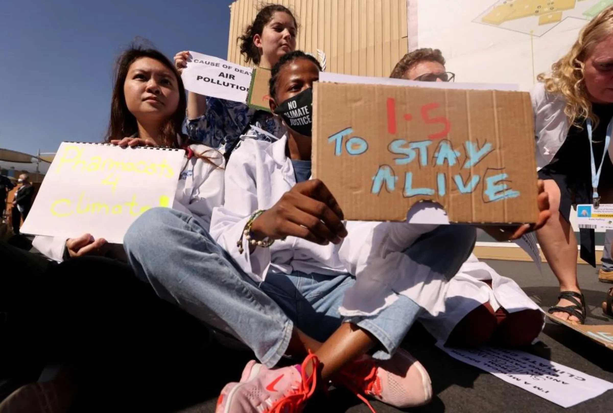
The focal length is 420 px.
[request] Depth to the eyeglasses, please.
A) 58.5 inches
B) 33.4 inches
C) 102.3 inches
[reply] A
[request] Which is the more distant of the black face mask and pixel x=612, y=91?
A) pixel x=612, y=91
B) the black face mask
[reply] A
[request] Can you tell how far the pink sneaker at x=388, y=380 is from the camera?
A) 52.6 inches
B) 33.7 inches
[reply] B
[request] Compute the depth of pixel x=195, y=72 in camera coordinates.
A) 67.8 inches
B) 102.0 inches
[reply] A
